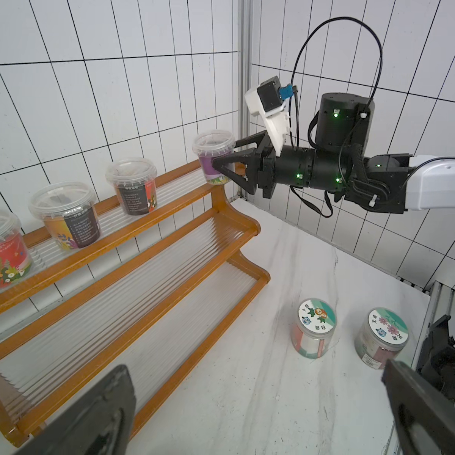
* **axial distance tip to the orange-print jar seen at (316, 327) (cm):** 30.0
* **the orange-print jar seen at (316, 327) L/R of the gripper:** right
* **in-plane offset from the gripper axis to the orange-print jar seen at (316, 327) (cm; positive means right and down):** [12.3, 29.8]
